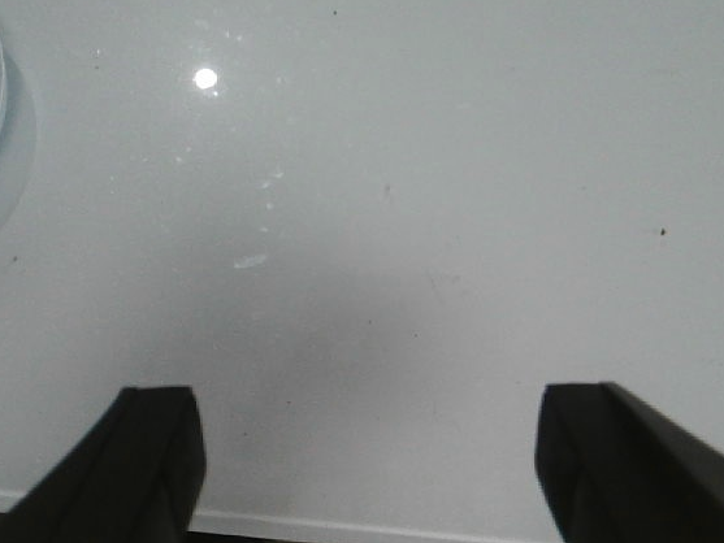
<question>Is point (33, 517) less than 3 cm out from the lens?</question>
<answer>No</answer>
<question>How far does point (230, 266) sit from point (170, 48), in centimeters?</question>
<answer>Straight-line distance, point (170, 48) to point (230, 266): 13.8 cm.</answer>
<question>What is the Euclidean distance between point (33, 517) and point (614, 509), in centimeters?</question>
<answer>Straight-line distance, point (33, 517) to point (614, 509): 7.1 cm.</answer>
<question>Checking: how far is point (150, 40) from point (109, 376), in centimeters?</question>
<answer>Going straight from point (150, 40) to point (109, 376) covers 19.3 cm.</answer>
